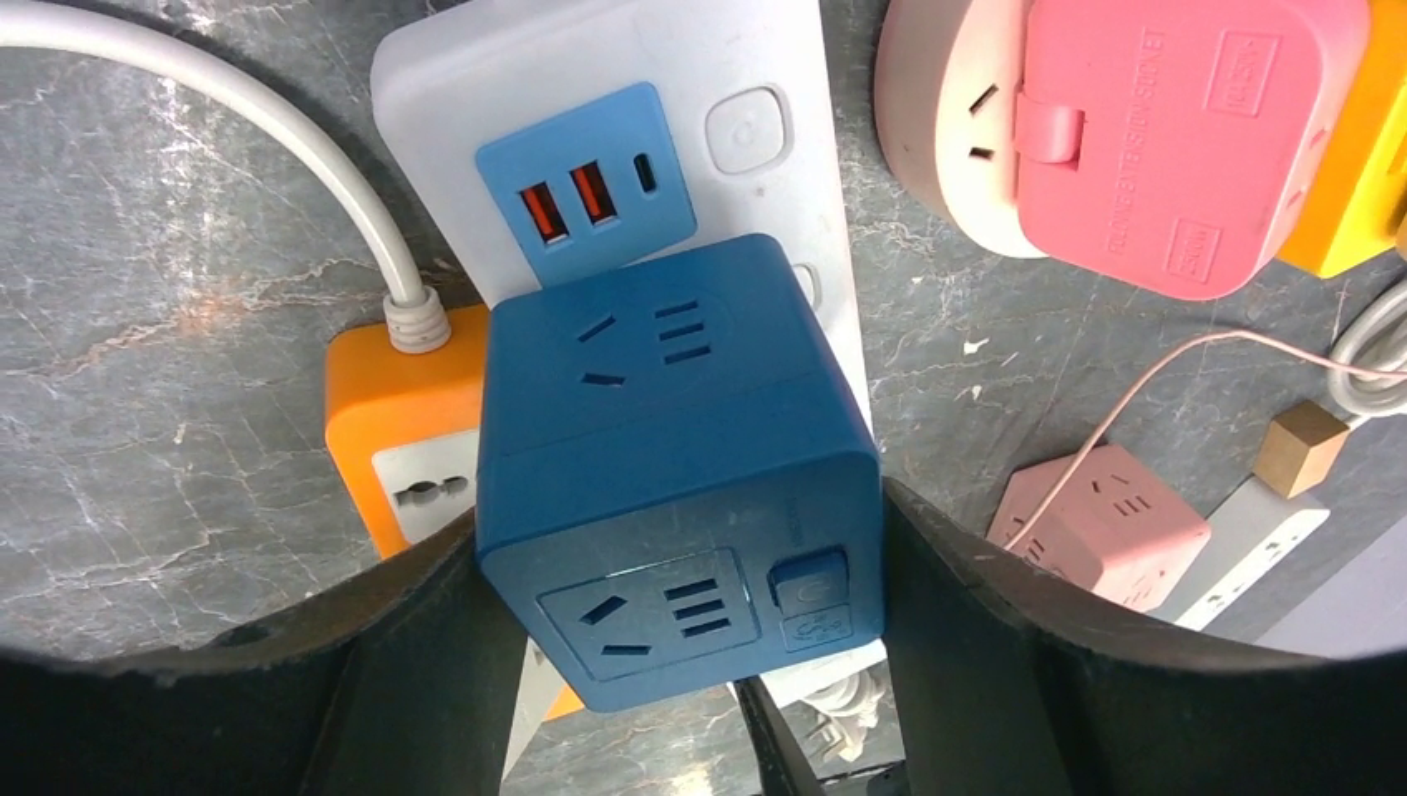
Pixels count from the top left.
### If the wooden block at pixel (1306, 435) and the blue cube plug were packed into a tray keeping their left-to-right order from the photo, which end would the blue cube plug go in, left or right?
left

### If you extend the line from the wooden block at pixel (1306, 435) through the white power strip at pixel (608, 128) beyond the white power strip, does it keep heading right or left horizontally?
left

